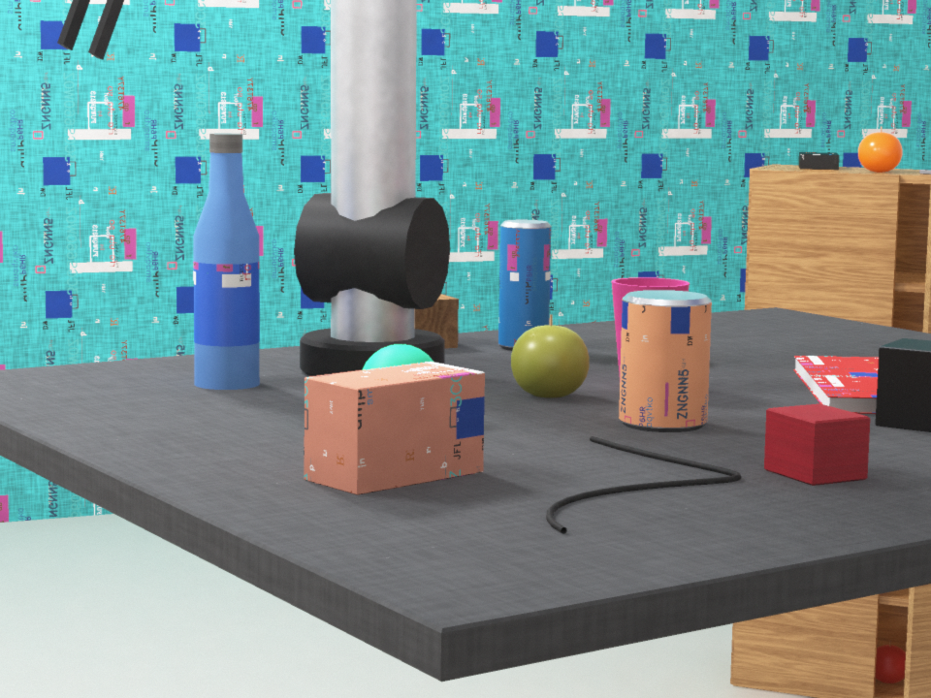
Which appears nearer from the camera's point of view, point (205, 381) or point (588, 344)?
point (205, 381)

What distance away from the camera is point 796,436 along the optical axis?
1386 millimetres

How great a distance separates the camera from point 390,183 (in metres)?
1.777

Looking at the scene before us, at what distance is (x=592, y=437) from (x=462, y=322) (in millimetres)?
3731

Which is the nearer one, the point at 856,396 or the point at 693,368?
the point at 693,368

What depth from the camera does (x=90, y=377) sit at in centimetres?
178.4

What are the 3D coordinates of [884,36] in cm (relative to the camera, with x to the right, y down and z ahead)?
(124.4, -92.8, 563.3)

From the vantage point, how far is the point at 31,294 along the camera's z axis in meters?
4.780

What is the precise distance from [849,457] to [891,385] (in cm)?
22.7

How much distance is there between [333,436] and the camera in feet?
4.388

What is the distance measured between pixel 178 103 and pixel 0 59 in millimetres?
458

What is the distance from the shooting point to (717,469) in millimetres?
1412

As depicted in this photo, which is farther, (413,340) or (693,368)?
(413,340)

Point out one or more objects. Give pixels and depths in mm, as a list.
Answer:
- bottle (226, 276): 1714 mm
- can (523, 278): 1966 mm

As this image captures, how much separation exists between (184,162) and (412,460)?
363.6 centimetres

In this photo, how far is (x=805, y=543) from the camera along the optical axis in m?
1.211

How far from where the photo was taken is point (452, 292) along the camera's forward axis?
522.0 centimetres

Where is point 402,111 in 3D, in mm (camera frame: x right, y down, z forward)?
(-58, -222, 1775)
